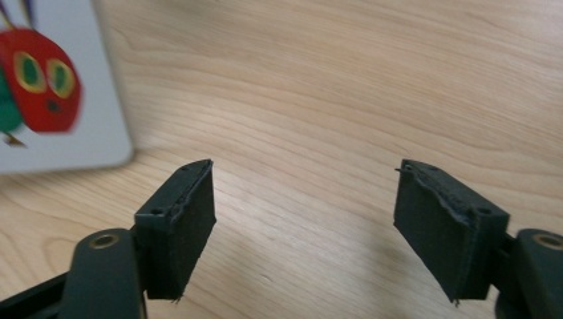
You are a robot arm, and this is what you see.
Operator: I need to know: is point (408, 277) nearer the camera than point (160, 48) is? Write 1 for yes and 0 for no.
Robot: 1
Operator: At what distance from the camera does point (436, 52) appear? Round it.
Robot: 6 inches.
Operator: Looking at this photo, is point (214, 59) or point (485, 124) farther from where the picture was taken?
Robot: Point (214, 59).
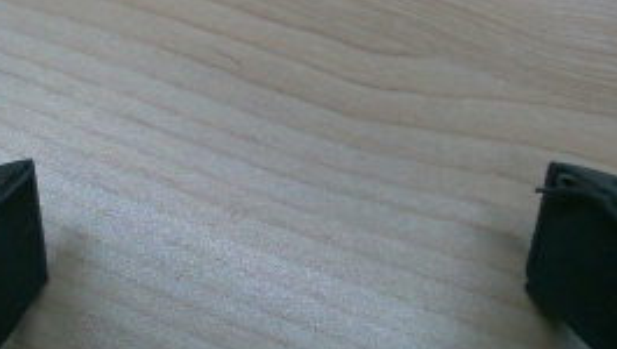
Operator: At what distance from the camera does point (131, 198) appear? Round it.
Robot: 4 inches.
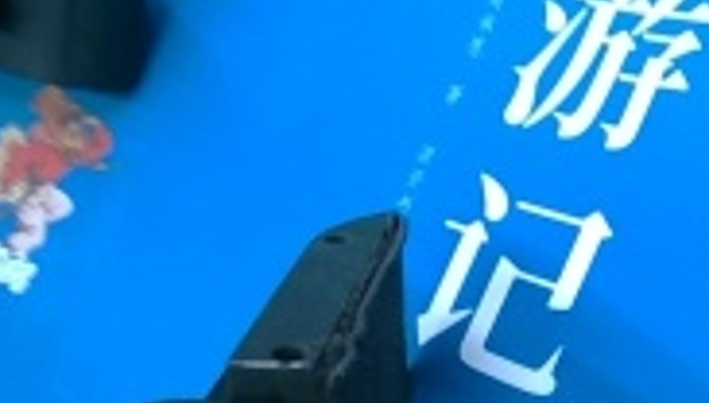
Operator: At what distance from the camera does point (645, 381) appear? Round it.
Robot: 3 inches.
